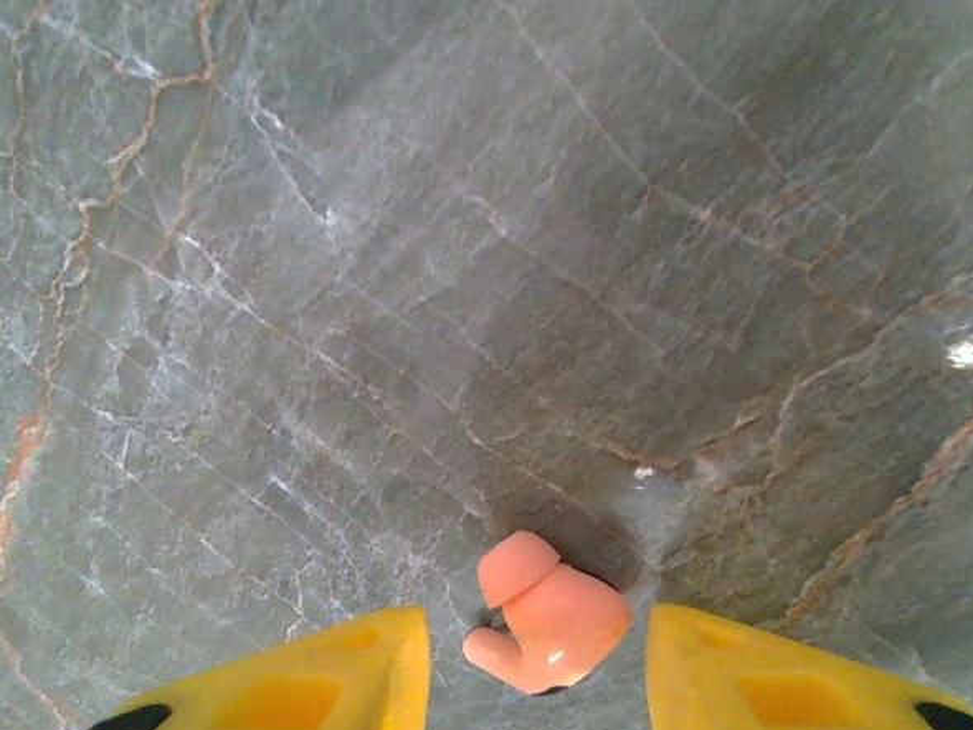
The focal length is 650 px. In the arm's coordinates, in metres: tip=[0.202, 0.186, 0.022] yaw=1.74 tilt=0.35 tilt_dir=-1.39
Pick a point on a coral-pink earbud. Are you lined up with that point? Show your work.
Coral-pink earbud: at (552, 620)
Spot straight below the gripper: (537, 633)
Error right in the image ≈ 0.003 m
Error up in the image ≈ 0.004 m
Image right, in the arm's axes = (cos(yaw), sin(yaw)) = (cos(1.74), sin(1.74)) = (-0.168, 0.986)
Image up, in the arm's axes = (-sin(yaw), cos(yaw)) = (-0.986, -0.168)
Move = error right · image right + error up · image up = 0.003 · (-0.168, 0.986) + 0.004 · (-0.986, -0.168) = (-0.004, 0.002) m
New position = tip + move = (0.202, 0.186) + (-0.004, 0.002) = (0.198, 0.188) m
Length of the move = √((-0.004)² + 0.002²) = 0.004 m
Lined up (within 0.02 m)? 0.004 < 0.02, so yes
